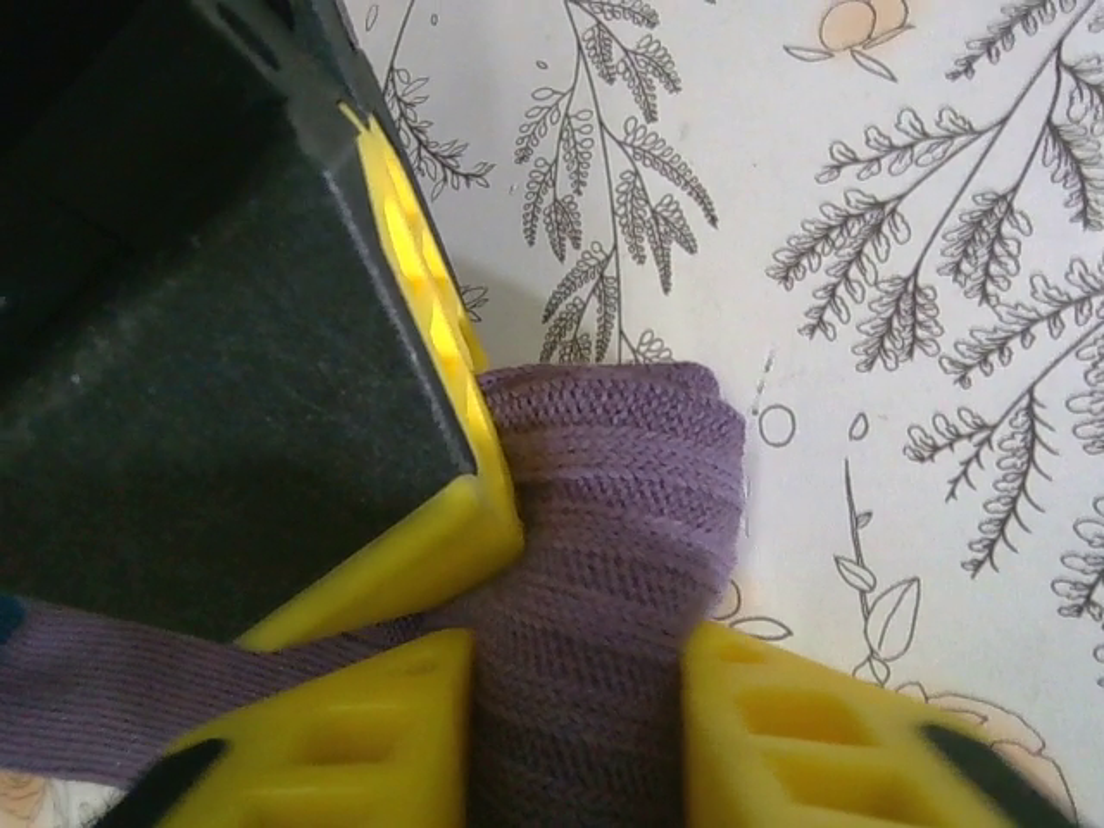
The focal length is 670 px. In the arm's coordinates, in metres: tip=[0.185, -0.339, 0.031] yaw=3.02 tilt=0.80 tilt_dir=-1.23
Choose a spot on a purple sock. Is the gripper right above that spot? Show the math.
Purple sock: pixel (604, 518)
Where the gripper would land: (570, 661)
Offset right in the image: about 0.010 m
Offset up in the image: about 0.018 m
Image right, in the arm's axes = (cos(yaw), sin(yaw)) = (cos(3.02), sin(3.02)) = (-0.993, 0.121)
Image up, in the arm's axes = (-sin(yaw), cos(yaw)) = (-0.121, -0.993)
Move = offset right * image right + offset up * image up = 0.010 * (-0.993, 0.121) + 0.018 * (-0.121, -0.993) = (-0.012, -0.017) m
New position = tip + move = (0.185, -0.339) + (-0.012, -0.017) = (0.173, -0.356) m
Length of the move = sqrt((-0.012)^2 + (-0.017)^2) = 0.021 m
Lined up (within 0.02 m)? 0.021 >= 0.02, so no
